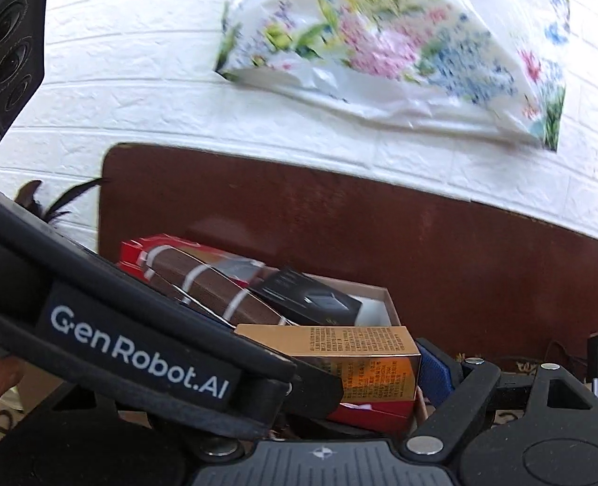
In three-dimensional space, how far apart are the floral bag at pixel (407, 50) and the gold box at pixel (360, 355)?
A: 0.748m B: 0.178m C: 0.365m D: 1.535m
C: 0.365m

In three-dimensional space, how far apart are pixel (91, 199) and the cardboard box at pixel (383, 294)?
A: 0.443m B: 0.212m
A: 0.443m

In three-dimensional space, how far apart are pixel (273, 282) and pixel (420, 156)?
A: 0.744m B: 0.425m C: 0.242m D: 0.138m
C: 0.242m

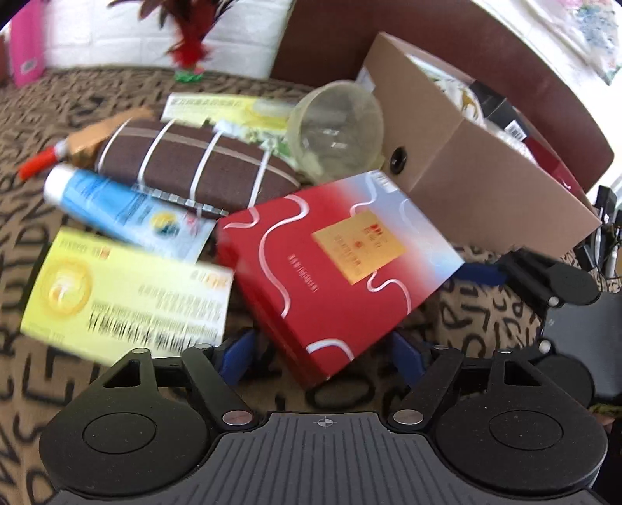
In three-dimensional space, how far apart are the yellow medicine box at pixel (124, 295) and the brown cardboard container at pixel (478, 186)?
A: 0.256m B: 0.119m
A: 0.256m

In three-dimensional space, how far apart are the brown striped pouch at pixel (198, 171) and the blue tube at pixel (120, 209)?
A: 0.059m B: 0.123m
A: 0.059m

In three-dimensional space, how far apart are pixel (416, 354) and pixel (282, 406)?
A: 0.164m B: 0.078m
B: 0.078m

